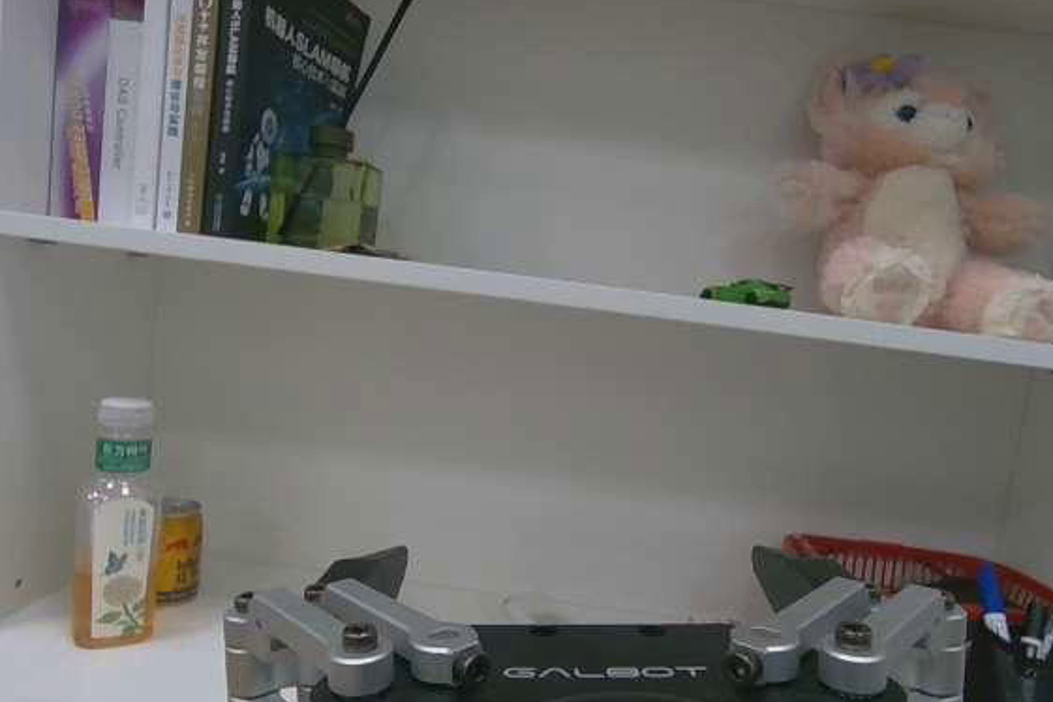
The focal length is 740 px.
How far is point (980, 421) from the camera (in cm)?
81.0
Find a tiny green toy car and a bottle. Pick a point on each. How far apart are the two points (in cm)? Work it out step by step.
Tiny green toy car: at (751, 291), depth ≈ 60.9 cm
Bottle: at (117, 502), depth ≈ 59.8 cm
Offset across the image ≈ 54.7 cm
Depth offset = 60.9 - 59.8 = 1.1 cm
Total distance = √(offset across the image² + depth offset²) = √(54.7² + 1.1²) = 54.7 cm
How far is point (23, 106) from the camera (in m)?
0.58
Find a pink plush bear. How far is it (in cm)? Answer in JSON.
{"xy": [892, 198], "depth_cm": 67.6}
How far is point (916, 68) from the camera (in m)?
0.70
